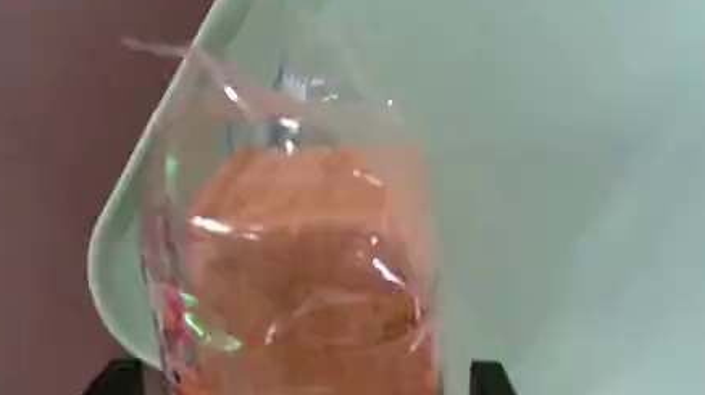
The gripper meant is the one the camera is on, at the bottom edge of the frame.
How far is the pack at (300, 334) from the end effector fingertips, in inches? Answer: That's about 1.2 in.
